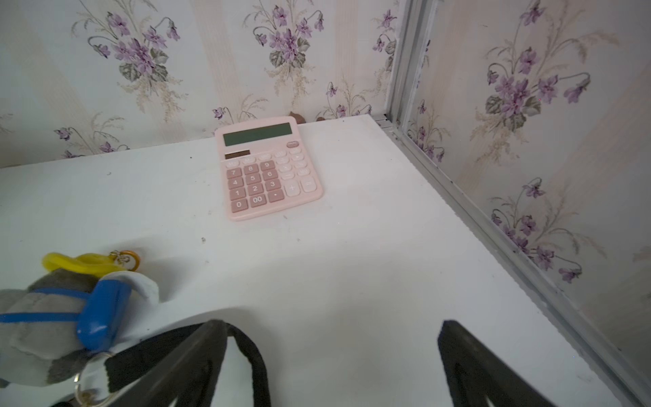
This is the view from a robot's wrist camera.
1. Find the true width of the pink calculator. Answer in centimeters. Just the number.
11.7
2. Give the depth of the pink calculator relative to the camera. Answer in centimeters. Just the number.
29.5
